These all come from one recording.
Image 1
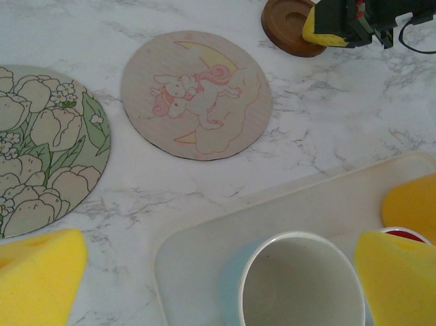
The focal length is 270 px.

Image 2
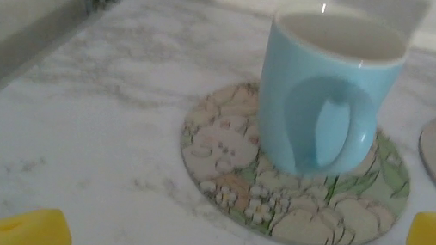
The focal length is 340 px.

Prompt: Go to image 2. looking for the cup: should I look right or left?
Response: right

